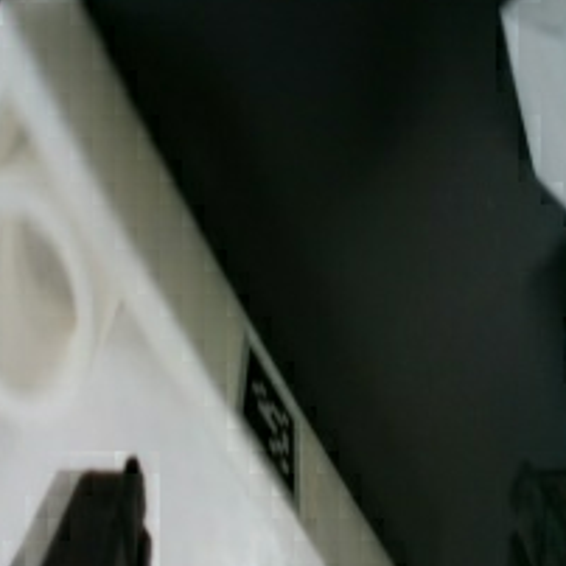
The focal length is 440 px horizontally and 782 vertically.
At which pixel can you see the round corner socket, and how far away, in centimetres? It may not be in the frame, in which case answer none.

(23, 295), 12.1 cm

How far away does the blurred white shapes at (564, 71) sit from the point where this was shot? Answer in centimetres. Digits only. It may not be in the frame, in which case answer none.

9.3

